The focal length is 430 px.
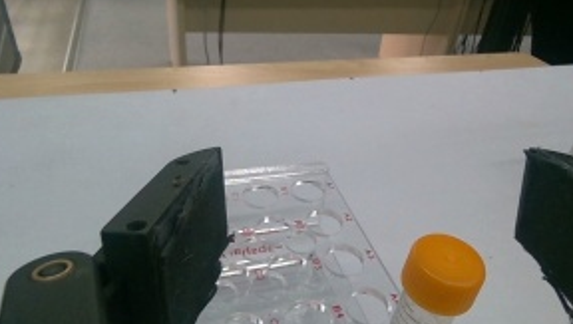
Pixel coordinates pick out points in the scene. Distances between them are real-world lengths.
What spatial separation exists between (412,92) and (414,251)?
404mm

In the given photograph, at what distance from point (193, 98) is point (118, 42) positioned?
2.15 meters

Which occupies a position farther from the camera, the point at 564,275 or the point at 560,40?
the point at 560,40

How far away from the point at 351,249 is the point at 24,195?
0.760 feet

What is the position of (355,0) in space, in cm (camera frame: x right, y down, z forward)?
(26.3, -61.3, 163.2)

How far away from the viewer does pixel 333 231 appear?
0.20 metres

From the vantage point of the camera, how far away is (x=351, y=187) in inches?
13.19

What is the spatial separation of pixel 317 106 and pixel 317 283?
29.0 cm

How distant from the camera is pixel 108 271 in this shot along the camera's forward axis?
72 millimetres

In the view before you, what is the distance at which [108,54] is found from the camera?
2210 mm

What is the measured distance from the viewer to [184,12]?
5.062ft

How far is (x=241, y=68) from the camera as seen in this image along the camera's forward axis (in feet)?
1.81

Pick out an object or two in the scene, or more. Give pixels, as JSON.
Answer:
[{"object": "clear plastic rack", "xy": [291, 219]}]

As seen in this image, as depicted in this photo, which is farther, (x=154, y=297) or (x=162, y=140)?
(x=162, y=140)

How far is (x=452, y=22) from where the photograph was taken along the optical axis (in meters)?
1.75

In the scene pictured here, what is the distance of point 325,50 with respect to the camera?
2396mm

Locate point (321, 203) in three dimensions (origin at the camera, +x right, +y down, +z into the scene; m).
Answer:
(0.017, 0.020, 0.210)
